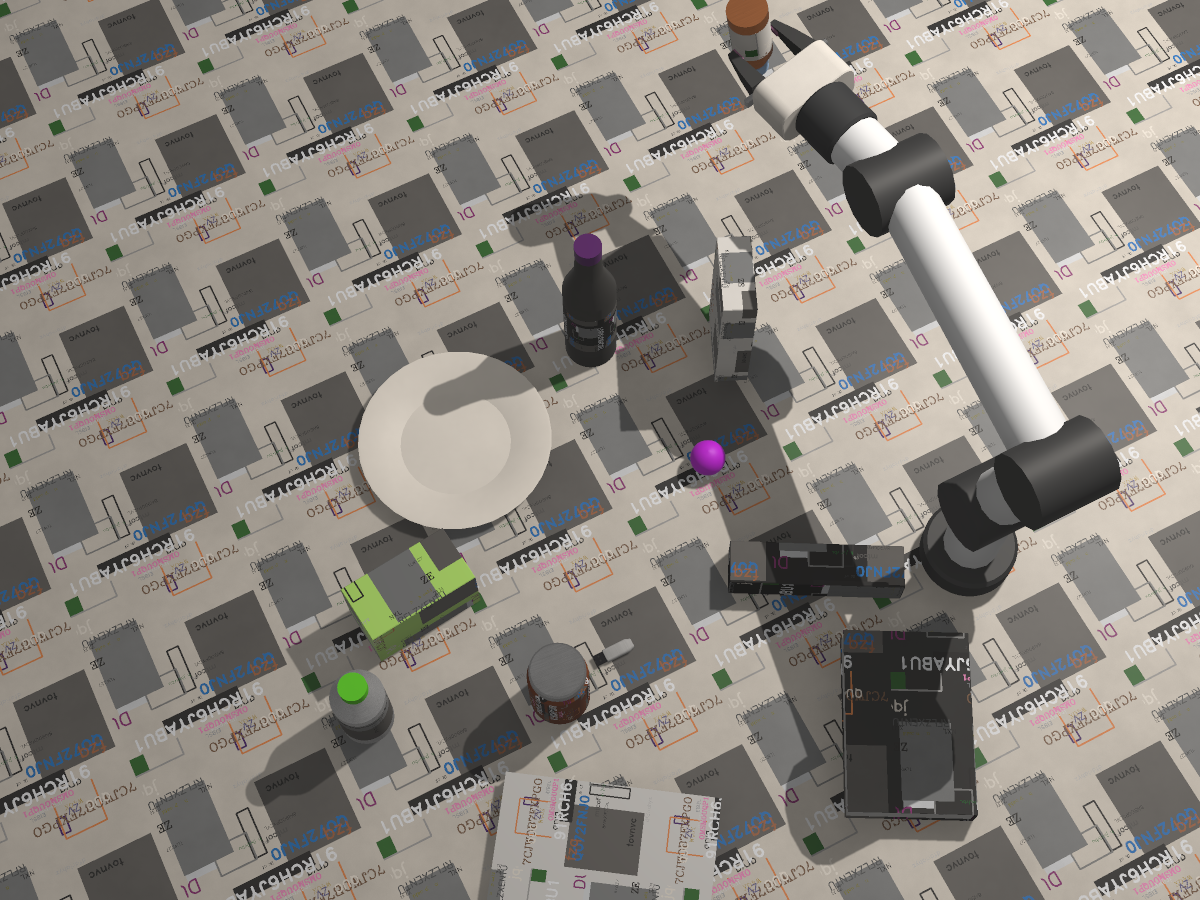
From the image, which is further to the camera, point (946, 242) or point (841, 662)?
point (841, 662)

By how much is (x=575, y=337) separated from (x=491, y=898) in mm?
620

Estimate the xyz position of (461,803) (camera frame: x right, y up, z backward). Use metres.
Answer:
(-0.145, -0.371, -1.882)

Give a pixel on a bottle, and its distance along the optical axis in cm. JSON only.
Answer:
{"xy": [589, 305], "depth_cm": 194.5}

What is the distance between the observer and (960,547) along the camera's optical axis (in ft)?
6.252

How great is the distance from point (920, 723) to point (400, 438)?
659mm

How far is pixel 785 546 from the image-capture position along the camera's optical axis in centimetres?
195.0

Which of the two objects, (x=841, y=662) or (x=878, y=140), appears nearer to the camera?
(x=878, y=140)

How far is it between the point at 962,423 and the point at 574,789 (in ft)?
2.006

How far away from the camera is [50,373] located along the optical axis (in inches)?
81.99

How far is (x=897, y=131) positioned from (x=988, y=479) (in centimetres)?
60.6

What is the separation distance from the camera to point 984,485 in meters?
1.775

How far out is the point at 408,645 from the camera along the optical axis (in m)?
1.950

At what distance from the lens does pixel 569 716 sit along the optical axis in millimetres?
1885

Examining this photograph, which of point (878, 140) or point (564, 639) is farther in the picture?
point (564, 639)

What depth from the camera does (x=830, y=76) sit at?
1.843 m

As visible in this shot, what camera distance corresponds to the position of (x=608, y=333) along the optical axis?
201.8 cm

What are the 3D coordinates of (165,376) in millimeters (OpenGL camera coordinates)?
(-504, 85, -2080)
